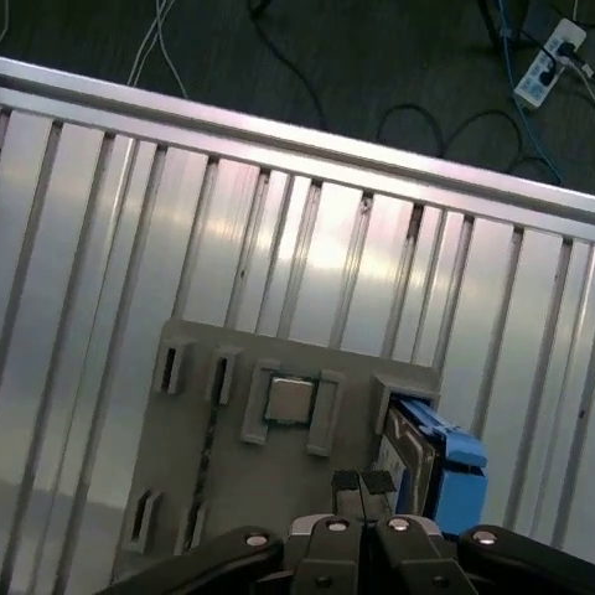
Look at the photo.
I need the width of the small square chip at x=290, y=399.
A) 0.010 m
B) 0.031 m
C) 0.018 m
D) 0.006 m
B) 0.031 m
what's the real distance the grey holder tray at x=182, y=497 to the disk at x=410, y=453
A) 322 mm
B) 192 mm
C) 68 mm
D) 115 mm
B) 192 mm
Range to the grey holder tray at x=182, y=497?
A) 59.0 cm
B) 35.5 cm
B) 35.5 cm
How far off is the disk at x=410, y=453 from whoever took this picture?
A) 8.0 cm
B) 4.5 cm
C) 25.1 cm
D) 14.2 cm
C) 25.1 cm
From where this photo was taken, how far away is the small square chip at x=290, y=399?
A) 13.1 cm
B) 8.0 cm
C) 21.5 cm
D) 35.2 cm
D) 35.2 cm
